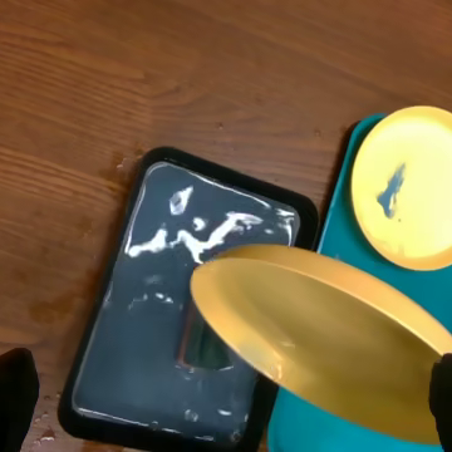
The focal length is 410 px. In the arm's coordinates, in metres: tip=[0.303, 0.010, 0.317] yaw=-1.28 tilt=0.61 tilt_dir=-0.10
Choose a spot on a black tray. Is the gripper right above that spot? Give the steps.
Black tray: at (146, 313)
Going straight down, the gripper lands at: (149, 291)
Gap right in the picture ≈ -0.003 m
Gap up in the picture ≈ -0.020 m
Picture right, in the arm's axes = (cos(yaw), sin(yaw)) = (cos(-1.28), sin(-1.28)) = (0.287, -0.958)
Picture up, in the arm's axes = (-sin(yaw), cos(yaw)) = (0.958, 0.287)
Move = gap right × picture right + gap up × picture up = -0.003 × (0.287, -0.958) + (-0.020) × (0.958, 0.287) = (-0.020, -0.003) m
Target = tip + move = (0.303, 0.010) + (-0.020, -0.003) = (0.283, 0.007) m
Length of the move = √((-0.020)² + (-0.003)²) = 0.02022 m
Lined up (within 0.02 m)? 0.02022 ≥ 0.02, so no
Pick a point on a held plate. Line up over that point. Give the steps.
Held plate: at (335, 339)
Going straight down, the gripper lands at: (149, 291)
Gap right in the picture ≈ 0.110 m
Gap up in the picture ≈ -0.022 m
Picture right, in the arm's axes = (cos(yaw), sin(yaw)) = (cos(-1.28), sin(-1.28)) = (0.287, -0.958)
Picture up, in the arm's axes = (-sin(yaw), cos(yaw)) = (0.958, 0.287)
Move = gap right × picture right + gap up × picture up = 0.110 × (0.287, -0.958) + (-0.022) × (0.958, 0.287) = (0.010, -0.112) m
Target = tip + move = (0.303, 0.010) + (0.010, -0.112) = (0.313, -0.102) m
Length of the move = √(0.010² + (-0.112)²) = 0.112 m
Lined up already (within 0.02 m)? 0.112 ≥ 0.02, so no
